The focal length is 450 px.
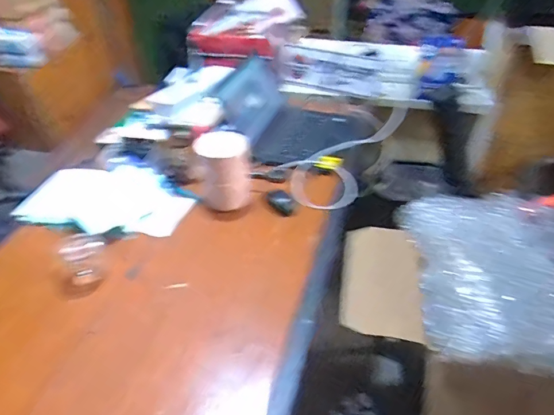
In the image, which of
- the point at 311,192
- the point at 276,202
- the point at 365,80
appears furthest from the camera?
the point at 365,80

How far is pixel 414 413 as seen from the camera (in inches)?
40.25

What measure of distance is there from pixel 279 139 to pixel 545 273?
854 mm

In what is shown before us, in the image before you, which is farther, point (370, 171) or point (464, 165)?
point (464, 165)

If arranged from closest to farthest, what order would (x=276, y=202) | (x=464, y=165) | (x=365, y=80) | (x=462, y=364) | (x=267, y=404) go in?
(x=267, y=404) → (x=462, y=364) → (x=276, y=202) → (x=365, y=80) → (x=464, y=165)

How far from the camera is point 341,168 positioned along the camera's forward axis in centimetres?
130.7

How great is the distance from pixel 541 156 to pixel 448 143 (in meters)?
0.444

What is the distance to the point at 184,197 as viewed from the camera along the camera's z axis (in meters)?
1.245

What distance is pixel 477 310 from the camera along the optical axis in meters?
0.973

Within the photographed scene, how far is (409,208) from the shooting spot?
4.225ft

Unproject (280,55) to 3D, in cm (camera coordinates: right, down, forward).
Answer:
(1.3, -57.5, 170.0)

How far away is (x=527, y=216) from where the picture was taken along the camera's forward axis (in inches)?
49.53

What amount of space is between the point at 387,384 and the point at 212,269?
481 mm

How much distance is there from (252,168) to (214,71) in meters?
0.595

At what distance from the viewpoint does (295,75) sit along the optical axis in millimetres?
1736

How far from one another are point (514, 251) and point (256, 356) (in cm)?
71.7

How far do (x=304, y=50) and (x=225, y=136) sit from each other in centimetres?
75.2

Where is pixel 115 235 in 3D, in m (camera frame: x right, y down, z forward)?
(-0.376, 0.066, 1.057)

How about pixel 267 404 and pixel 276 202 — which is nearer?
pixel 267 404

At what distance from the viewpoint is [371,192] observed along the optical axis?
1720 mm

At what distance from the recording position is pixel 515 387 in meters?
0.963

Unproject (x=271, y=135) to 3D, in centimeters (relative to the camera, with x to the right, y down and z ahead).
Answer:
(-1.8, -23.5, 146.2)

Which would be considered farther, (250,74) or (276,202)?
(250,74)
